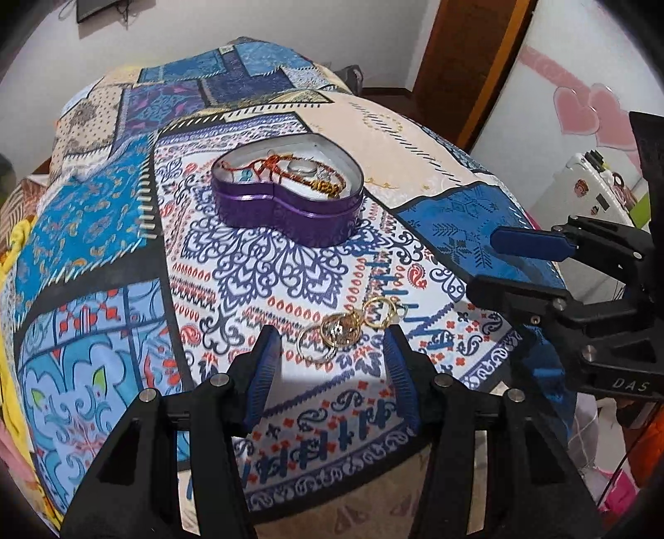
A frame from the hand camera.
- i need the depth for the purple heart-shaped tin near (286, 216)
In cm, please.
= 14.5
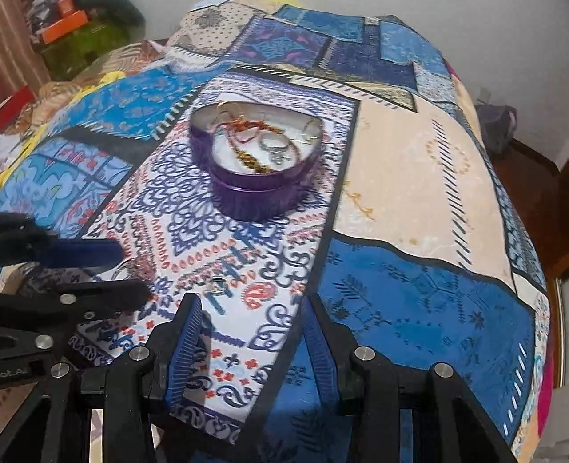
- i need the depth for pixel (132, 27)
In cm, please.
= 121.0
